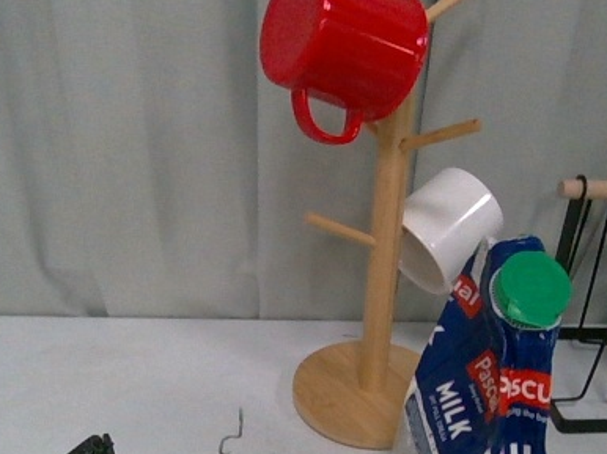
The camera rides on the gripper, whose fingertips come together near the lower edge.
Q1. How far do I shift left or right to line up with the green cap at (532, 283) in cm? Positive means right.
A1. +8.4

Q2. How far ahead, along the approach direction, is the green cap at (532, 283) from the gripper fingers in cm?
A2. 14.7

Q3. End effector frame, image vertical: up or down toward the cup at (343, 41)?
A3. up

Q4. What is the forward (approach-axis) distance from the jaw tips to the cup at (343, 41) in cm?
A4. 26.2

